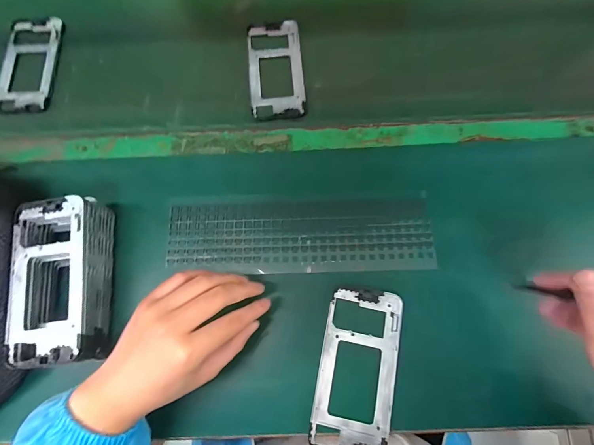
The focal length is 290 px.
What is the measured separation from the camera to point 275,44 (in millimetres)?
422

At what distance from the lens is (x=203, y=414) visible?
283 mm

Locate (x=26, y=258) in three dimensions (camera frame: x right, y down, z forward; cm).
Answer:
(-27.1, 3.6, 28.7)

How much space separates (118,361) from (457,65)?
0.53m

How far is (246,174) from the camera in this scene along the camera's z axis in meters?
0.36

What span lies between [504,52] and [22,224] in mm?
643

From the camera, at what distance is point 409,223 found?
33.8 centimetres

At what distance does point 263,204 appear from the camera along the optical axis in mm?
348

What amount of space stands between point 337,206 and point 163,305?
0.21m

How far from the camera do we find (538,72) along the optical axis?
411mm

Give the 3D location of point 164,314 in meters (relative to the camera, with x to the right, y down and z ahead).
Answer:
(-0.102, 0.071, 0.220)

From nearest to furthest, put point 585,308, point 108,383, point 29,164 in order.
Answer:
point 585,308 → point 108,383 → point 29,164

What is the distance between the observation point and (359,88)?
1.461 ft

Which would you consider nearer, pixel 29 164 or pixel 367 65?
pixel 29 164

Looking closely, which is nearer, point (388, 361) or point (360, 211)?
point (388, 361)

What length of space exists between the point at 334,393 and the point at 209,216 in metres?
0.23

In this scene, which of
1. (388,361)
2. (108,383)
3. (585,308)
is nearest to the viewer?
(585,308)

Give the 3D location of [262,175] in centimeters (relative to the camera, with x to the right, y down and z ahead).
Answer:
(-4.3, -5.9, 35.9)

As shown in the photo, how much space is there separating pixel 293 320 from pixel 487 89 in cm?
40.7

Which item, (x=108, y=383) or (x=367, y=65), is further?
(x=367, y=65)

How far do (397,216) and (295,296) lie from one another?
0.497ft

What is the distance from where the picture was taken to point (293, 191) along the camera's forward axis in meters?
0.35

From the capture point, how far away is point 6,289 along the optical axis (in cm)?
28.0
